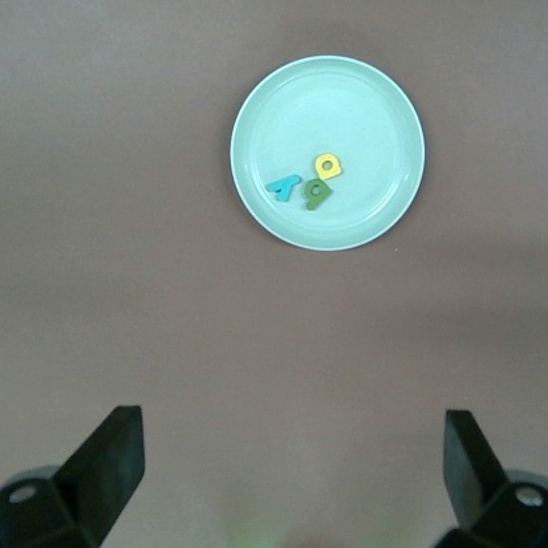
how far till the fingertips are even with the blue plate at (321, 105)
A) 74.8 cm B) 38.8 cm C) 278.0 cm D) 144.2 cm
B

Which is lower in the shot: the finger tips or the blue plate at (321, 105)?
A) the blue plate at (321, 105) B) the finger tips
B

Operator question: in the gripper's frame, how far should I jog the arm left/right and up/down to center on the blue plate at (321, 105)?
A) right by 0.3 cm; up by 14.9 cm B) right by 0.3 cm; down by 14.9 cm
A

